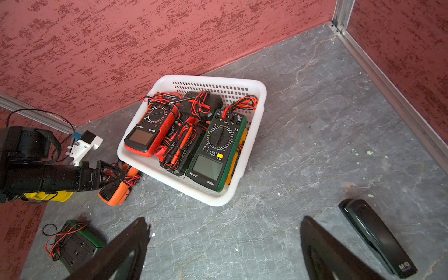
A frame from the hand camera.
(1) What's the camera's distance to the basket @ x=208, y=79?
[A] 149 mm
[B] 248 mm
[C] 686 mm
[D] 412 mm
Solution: D
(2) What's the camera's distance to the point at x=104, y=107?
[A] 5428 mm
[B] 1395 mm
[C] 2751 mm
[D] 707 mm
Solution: D
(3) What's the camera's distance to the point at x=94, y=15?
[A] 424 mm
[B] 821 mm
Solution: A
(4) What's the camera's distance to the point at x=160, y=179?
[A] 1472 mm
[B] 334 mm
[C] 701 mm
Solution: B
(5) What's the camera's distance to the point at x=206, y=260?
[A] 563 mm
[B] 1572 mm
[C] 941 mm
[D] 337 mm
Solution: D
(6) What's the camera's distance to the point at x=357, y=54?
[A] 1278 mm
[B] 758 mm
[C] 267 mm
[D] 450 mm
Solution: D
